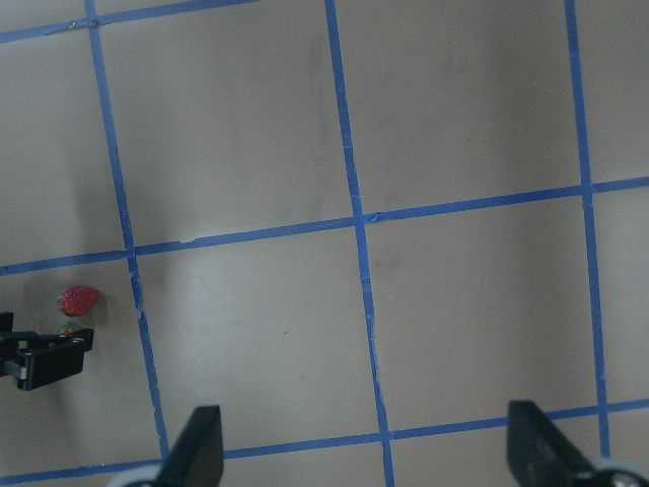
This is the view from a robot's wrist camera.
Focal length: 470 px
- How far off is pixel (x=49, y=351) from whoever took this picture? No need to be exact.
- about 41 centimetres
- Pixel (x=49, y=351) from pixel (x=552, y=331), distance? No need to be exact.
- about 49 centimetres
- Report the depth value at pixel (x=460, y=281). No need to be exact.
- about 50 centimetres
- How far is pixel (x=472, y=400) to pixel (x=460, y=281)? No need to be exact.
- about 13 centimetres
- Checking: how far is pixel (x=430, y=436) from pixel (x=342, y=57)? No need to be exact.
- about 41 centimetres
